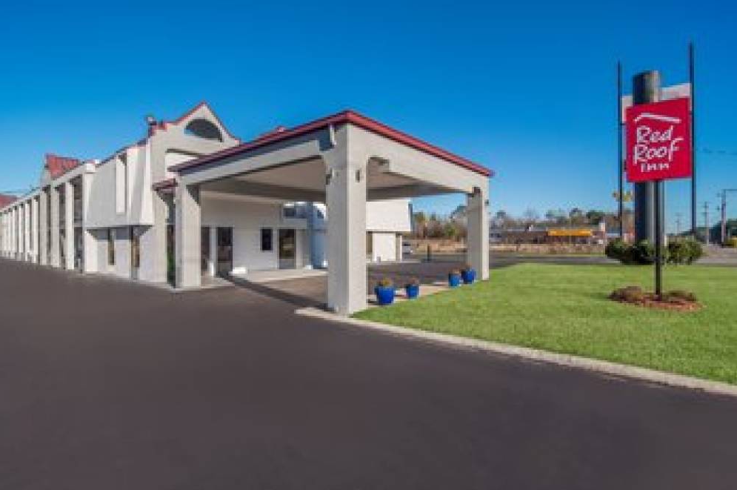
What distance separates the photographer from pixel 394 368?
238 inches

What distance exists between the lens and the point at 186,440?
12.3 ft

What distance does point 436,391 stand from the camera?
504 cm

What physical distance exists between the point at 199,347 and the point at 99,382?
192 centimetres

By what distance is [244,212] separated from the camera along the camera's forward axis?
69.7 feet

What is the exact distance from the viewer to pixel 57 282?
19215 mm

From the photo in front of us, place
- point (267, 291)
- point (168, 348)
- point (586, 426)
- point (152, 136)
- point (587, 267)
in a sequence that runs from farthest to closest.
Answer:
point (587, 267)
point (152, 136)
point (267, 291)
point (168, 348)
point (586, 426)

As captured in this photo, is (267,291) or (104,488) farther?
(267,291)

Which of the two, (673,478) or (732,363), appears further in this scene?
(732,363)

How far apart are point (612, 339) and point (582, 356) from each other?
147cm

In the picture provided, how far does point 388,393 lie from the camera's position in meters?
4.96

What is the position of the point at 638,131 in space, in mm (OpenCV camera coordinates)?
(7600, -3186, 10494)

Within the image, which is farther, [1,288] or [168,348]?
[1,288]

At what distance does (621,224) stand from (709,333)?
23.3 m

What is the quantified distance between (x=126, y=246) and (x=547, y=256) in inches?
1600

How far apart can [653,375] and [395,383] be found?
3764mm

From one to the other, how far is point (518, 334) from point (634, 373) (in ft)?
7.54

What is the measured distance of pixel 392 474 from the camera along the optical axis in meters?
3.21

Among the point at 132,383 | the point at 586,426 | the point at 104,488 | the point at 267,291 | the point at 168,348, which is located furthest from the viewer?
the point at 267,291

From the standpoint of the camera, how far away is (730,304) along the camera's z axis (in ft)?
34.1

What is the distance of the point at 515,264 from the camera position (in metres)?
28.9

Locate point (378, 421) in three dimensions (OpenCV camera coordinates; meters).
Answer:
(0.11, 1.96, 4.15)

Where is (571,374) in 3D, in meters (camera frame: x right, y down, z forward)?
(3.09, 1.97, 5.68)
